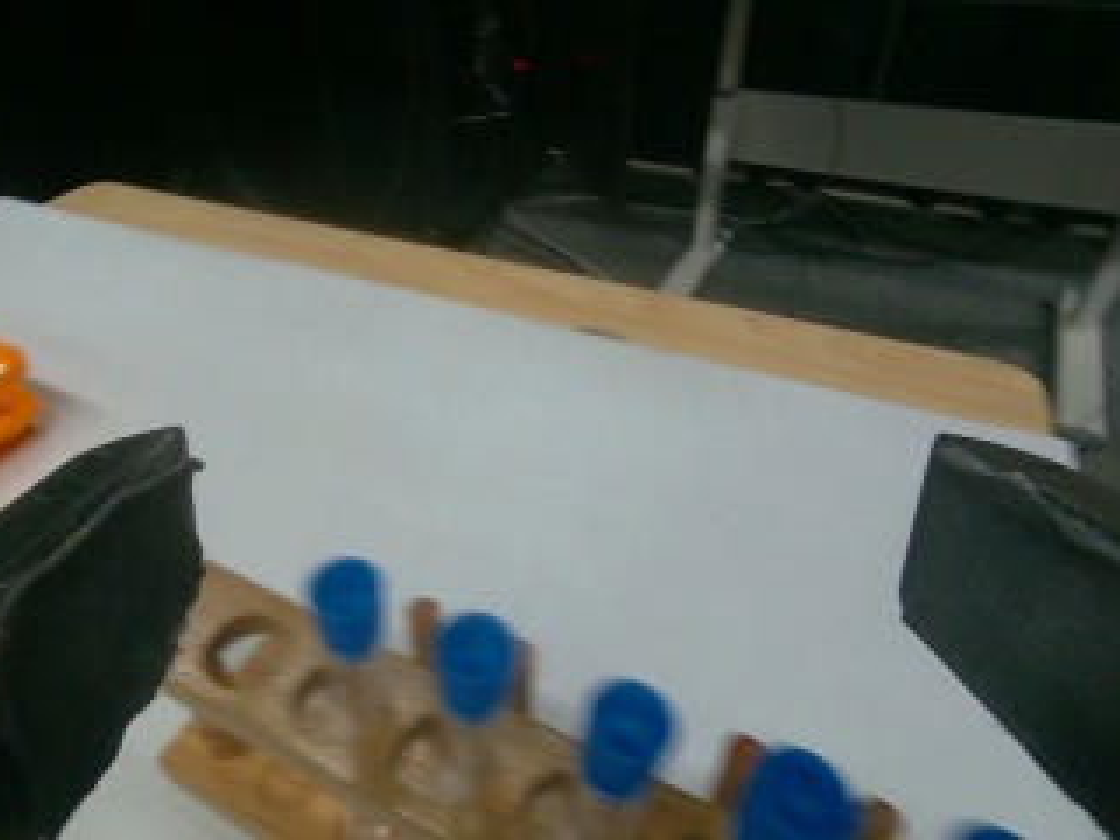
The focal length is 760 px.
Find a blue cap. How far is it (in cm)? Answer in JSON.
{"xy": [628, 726], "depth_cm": 13.2}
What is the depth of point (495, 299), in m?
0.530
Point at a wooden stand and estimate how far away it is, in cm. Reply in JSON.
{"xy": [229, 677], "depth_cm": 19.1}
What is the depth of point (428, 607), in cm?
21.9
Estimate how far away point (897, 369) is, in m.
0.446
